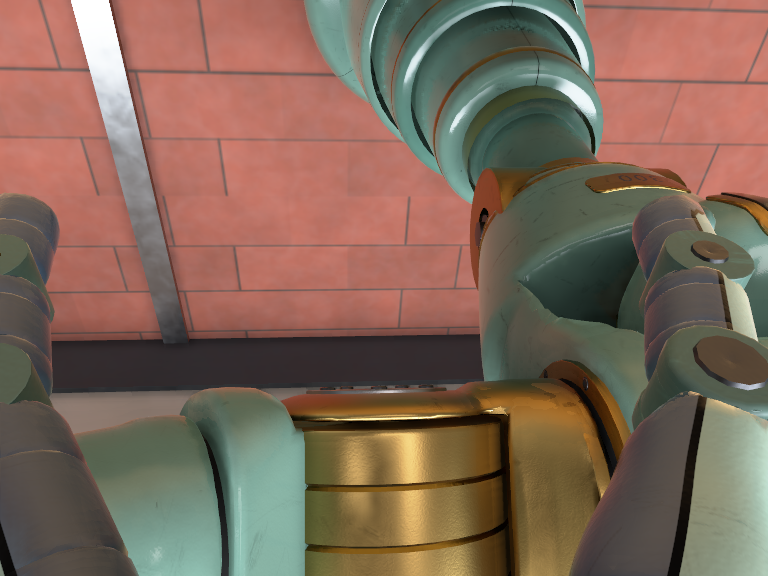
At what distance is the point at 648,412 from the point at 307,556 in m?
0.148

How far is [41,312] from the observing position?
0.070m

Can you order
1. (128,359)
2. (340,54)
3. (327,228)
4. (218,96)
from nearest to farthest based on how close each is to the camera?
(340,54) → (218,96) → (327,228) → (128,359)

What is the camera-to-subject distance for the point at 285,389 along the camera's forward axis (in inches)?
63.66

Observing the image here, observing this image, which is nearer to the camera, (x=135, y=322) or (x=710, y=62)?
(x=710, y=62)

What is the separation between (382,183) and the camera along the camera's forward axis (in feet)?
4.730

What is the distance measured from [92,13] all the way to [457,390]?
48.28 inches

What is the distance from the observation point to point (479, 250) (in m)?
0.432

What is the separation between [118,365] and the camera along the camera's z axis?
1632 millimetres

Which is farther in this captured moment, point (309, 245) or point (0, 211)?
point (309, 245)

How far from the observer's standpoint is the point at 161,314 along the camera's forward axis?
1.635 metres

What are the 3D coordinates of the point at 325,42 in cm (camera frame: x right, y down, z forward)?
(-10.5, -44.2, 105.8)

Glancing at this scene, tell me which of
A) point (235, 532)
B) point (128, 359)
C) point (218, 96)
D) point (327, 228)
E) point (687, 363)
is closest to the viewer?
point (687, 363)

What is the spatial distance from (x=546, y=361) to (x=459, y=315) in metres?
1.483

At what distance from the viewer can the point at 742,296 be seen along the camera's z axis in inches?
2.87

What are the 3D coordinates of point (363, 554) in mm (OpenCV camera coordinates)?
(-6, 82, 180)

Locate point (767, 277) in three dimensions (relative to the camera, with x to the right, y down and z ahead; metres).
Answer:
(0.159, -0.004, 0.245)

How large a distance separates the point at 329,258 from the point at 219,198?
1.058 feet

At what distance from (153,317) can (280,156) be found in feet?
2.081

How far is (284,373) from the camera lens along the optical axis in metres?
1.635

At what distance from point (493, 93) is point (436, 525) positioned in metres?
0.445

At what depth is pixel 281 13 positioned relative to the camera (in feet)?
3.876

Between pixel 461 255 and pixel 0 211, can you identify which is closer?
pixel 0 211
